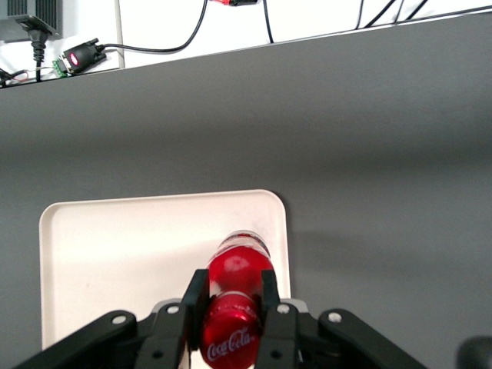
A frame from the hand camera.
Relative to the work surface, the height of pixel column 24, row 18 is 1in.
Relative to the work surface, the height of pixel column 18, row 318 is 0in.
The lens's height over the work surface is 16in.
